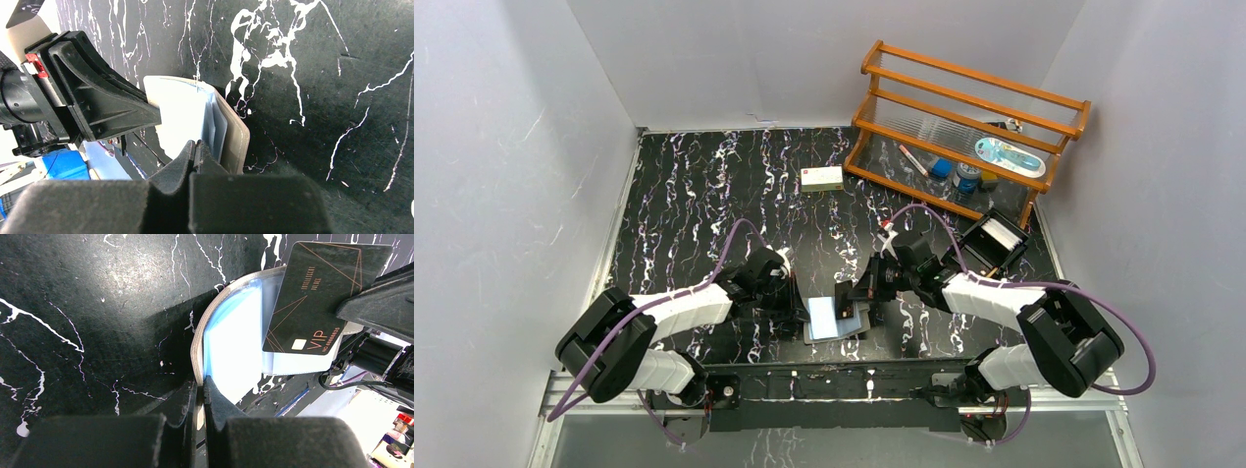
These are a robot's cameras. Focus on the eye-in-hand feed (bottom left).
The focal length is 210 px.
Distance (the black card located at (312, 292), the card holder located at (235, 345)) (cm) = 6.0
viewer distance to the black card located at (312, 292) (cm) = 13.4
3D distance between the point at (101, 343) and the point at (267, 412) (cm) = 24.7
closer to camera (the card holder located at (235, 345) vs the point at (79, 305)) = point at (79, 305)
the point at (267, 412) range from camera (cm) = 29.0
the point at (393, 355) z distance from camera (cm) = 34.7
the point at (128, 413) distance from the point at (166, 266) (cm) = 9.3
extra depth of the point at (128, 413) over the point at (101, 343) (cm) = 3.2
